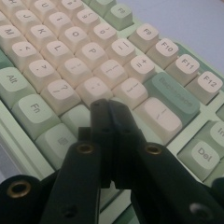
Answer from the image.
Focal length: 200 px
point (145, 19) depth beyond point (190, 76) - 10 cm
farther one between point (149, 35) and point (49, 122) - point (149, 35)
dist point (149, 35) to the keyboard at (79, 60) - 6 cm
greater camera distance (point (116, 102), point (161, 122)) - point (161, 122)
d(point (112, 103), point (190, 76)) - 7 cm
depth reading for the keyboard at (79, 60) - 13 cm
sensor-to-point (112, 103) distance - 10 cm
